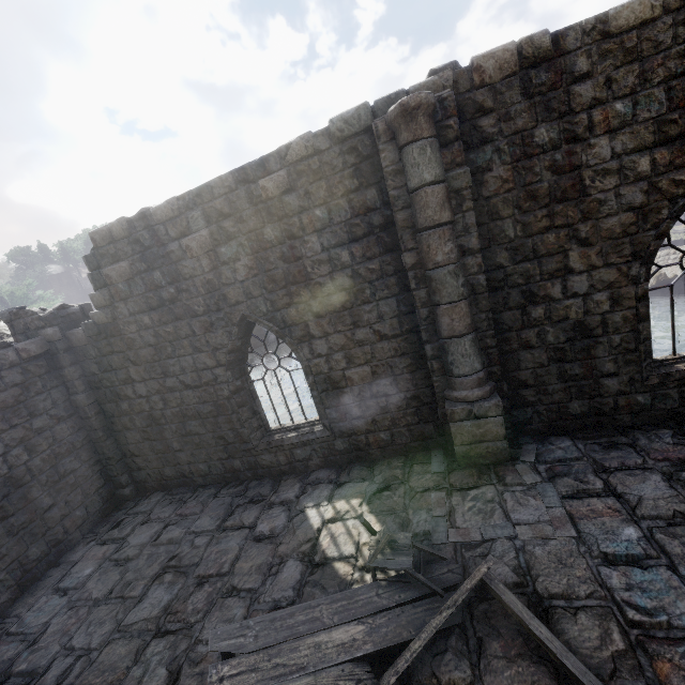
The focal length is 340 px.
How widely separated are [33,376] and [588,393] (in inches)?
484

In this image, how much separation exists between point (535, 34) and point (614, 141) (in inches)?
79.6

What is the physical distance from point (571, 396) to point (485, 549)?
351 centimetres

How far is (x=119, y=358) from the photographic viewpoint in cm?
864

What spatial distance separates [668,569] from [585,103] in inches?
260

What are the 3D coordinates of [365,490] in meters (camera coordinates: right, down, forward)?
(0.48, 3.11, 7.19)

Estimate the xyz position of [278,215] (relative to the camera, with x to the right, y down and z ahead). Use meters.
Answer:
(-1.25, -2.48, 6.70)

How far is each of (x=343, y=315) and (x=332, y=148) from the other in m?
3.08

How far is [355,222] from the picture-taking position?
21.3 feet

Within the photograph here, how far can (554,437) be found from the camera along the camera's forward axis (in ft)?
22.8

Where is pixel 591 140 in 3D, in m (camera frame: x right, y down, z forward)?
(3.96, -3.21, 5.45)

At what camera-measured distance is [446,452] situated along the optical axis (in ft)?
24.7

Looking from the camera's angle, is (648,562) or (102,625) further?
(102,625)

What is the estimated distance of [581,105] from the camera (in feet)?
17.5

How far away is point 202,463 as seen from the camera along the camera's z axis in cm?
911

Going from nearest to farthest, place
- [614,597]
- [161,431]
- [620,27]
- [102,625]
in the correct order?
[614,597] < [620,27] < [102,625] < [161,431]

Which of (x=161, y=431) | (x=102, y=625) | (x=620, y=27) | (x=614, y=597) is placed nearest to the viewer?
(x=614, y=597)

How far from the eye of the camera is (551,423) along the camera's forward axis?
275 inches

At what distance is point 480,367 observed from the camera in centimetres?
643

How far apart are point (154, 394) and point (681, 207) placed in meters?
11.2

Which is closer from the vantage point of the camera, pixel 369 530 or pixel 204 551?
pixel 369 530

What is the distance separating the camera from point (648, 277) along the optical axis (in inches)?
231

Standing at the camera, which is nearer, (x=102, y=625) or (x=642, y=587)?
(x=642, y=587)
